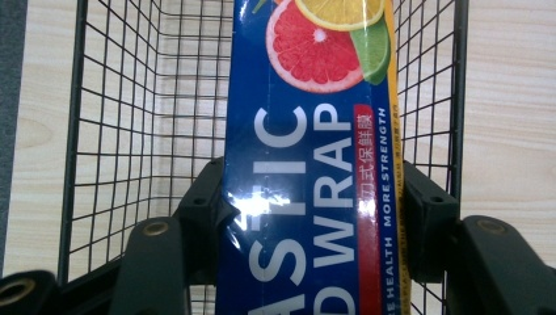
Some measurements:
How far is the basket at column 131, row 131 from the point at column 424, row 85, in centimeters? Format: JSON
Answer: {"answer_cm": 18.2}
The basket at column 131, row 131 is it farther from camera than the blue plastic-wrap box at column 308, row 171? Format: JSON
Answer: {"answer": true}
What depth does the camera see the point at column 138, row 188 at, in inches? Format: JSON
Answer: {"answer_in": 7.0}
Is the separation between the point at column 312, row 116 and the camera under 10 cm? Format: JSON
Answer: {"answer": true}
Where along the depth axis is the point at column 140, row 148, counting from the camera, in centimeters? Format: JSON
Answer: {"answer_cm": 18.5}
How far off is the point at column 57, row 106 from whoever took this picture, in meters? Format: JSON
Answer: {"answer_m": 0.186}
